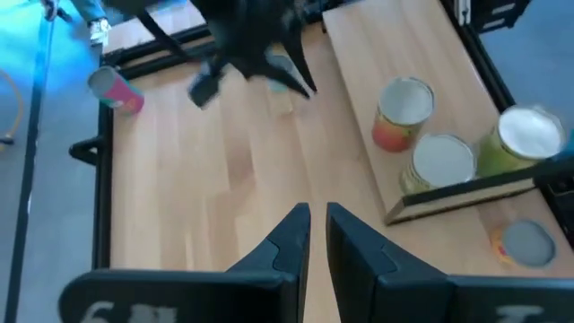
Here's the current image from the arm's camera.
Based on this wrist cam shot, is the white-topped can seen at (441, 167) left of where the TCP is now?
Nope.
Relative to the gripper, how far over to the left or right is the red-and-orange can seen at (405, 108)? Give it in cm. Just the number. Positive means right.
13.3
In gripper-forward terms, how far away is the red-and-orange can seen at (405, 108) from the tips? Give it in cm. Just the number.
26.5
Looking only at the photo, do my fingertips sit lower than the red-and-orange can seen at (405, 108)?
Yep.
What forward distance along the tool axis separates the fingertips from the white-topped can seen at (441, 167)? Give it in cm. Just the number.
21.1
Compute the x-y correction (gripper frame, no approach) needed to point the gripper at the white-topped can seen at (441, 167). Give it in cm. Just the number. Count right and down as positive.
16.2, 6.0
